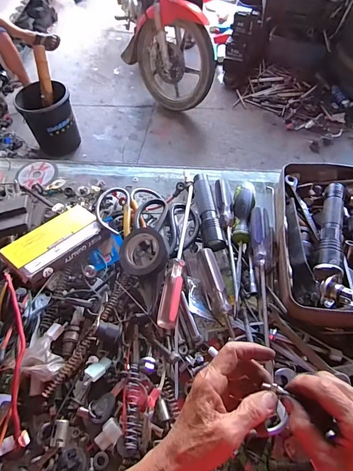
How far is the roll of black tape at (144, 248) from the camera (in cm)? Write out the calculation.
Edges: (144, 227), (144, 276)
True span across the line of sight ≈ 6.8 cm
Apparent span = 276 - 227 = 49 px
Focal length ≈ 330 px
Depth = focal length * true span / apparent span = 330 * 6.8 / 49 = 45.8 cm
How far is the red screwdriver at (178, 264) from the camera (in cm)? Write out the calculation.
Edges: (190, 182), (166, 330)
True span across the line of sight ≈ 21.1 cm
Apparent span = sqrt((190 - 166)^2 + (330 - 182)^2) = 150 px
Depth = focal length * true span / apparent span = 330 * 21.1 / 150 = 46.4 cm
